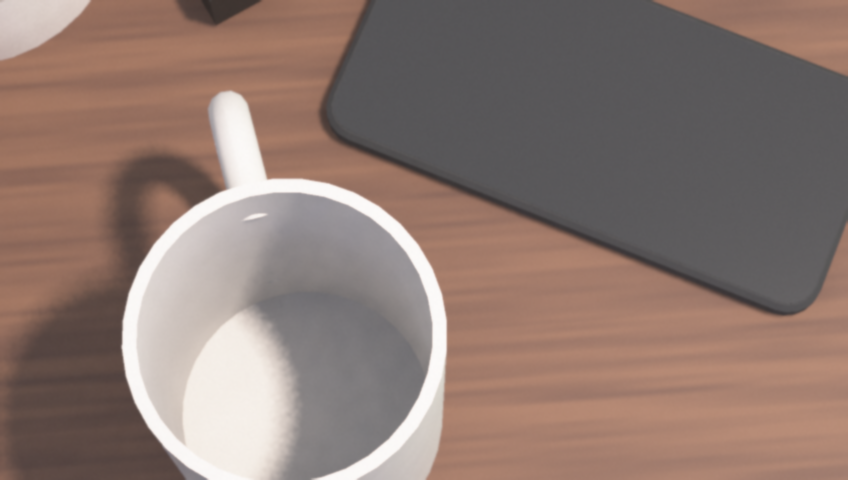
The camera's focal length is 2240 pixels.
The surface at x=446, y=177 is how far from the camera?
About 61.8 centimeters.
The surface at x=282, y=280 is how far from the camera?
About 59.7 centimeters.
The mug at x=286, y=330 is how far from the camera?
About 61.0 centimeters.
